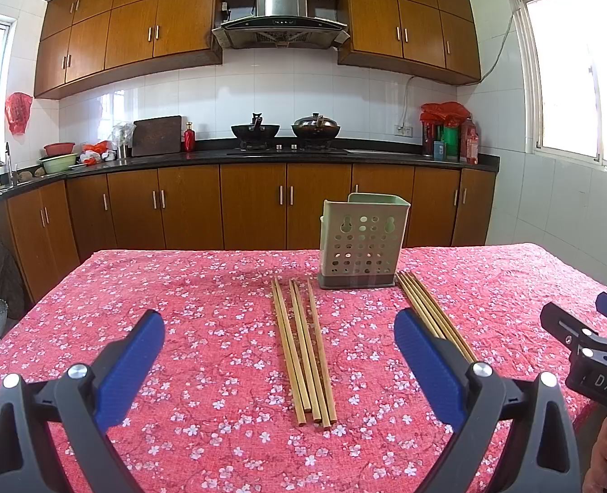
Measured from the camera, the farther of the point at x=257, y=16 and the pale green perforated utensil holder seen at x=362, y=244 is the point at x=257, y=16.
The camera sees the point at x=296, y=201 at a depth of 1.60 metres.
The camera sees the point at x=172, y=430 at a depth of 0.19 metres.
